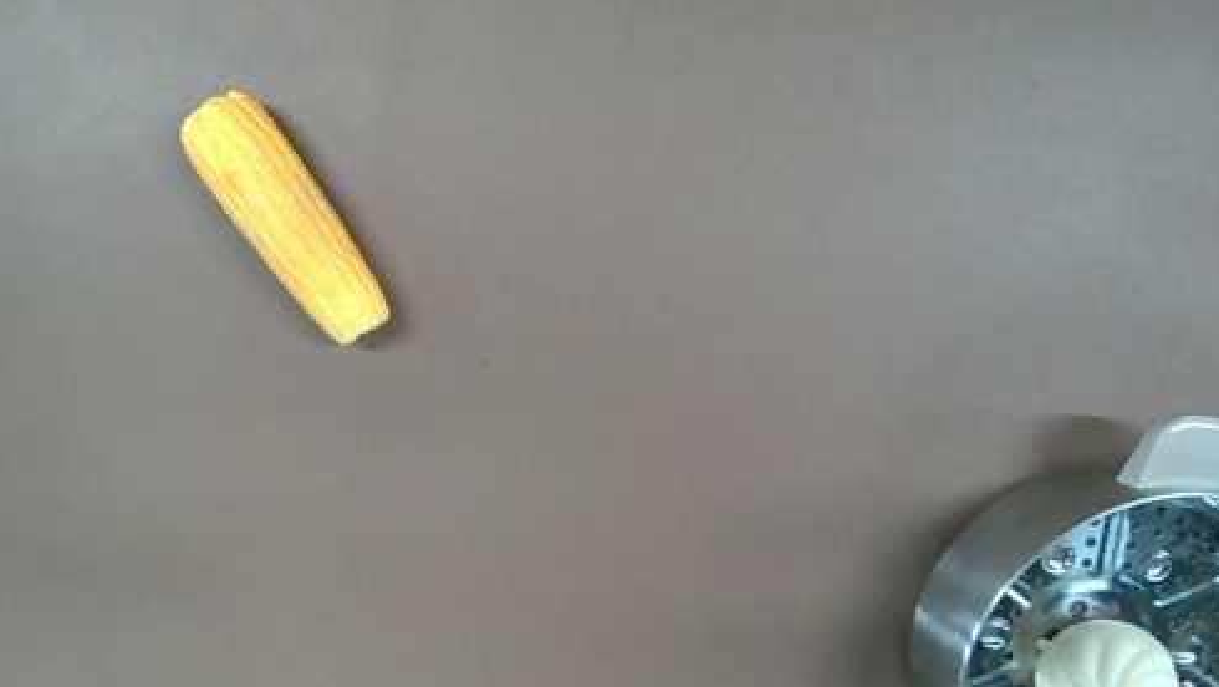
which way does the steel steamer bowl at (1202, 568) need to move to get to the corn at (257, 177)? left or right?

Left.

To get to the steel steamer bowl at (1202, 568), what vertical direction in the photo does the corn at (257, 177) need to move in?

Down.

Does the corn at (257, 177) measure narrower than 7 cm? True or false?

True.

